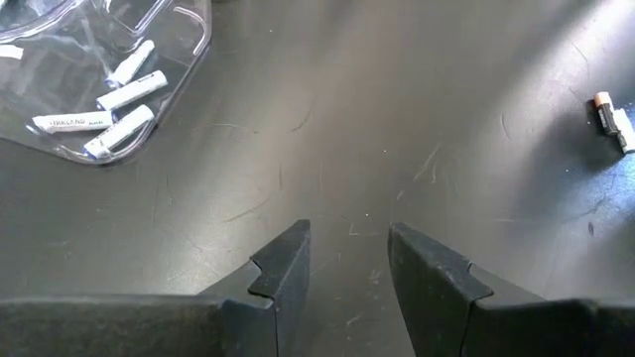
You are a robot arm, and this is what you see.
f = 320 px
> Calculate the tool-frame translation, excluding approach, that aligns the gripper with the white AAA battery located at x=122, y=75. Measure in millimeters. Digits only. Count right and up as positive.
(-149, +48)
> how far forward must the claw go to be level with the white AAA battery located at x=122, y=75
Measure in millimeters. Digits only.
137
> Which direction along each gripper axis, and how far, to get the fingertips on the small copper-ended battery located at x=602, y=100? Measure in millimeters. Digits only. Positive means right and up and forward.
(+252, +25, +208)
